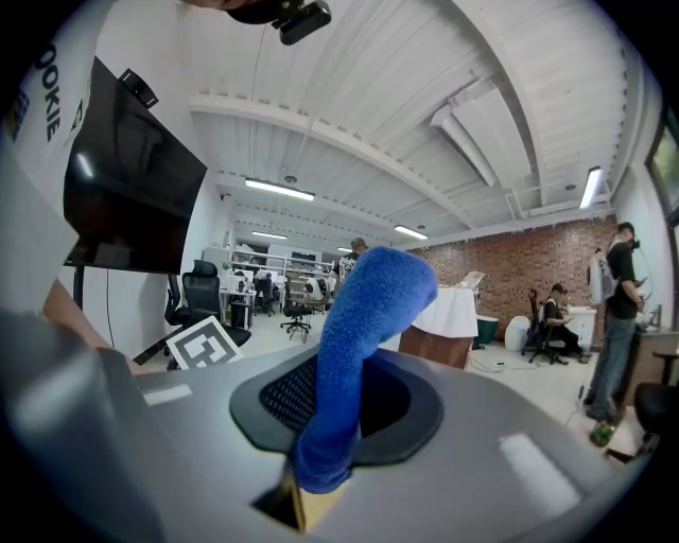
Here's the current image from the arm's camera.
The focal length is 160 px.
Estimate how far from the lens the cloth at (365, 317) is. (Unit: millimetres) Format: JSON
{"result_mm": 78}

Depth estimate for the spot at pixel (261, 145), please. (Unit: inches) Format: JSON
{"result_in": 72.6}

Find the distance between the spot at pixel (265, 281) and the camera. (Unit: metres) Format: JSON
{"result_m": 3.928}

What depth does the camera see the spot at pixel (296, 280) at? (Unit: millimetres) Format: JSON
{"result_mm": 4275}

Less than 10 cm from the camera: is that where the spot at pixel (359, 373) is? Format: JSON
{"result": true}

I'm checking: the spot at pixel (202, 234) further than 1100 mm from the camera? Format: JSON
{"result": true}

